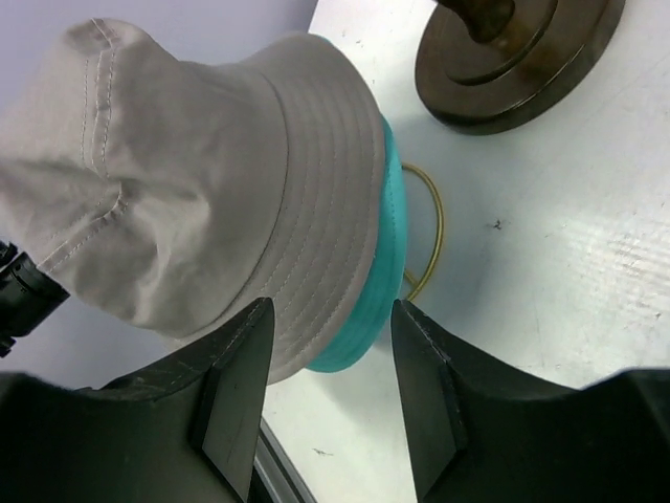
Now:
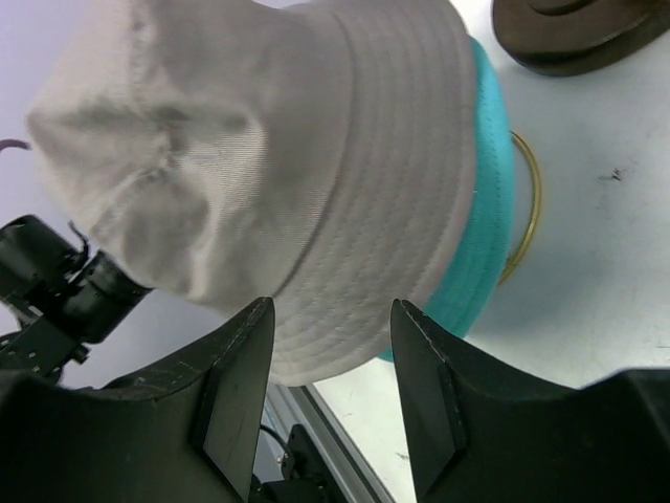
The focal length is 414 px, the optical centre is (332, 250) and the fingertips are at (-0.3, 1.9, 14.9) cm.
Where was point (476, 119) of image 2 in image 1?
[382, 195]
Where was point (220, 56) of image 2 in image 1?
[176, 137]
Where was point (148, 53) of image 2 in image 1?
[112, 132]
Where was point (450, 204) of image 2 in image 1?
[355, 265]
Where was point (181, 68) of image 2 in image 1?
[142, 146]
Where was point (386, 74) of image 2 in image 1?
[314, 157]
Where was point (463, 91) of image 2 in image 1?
[373, 173]
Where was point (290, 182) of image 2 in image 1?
[230, 243]
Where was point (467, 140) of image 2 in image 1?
[372, 213]
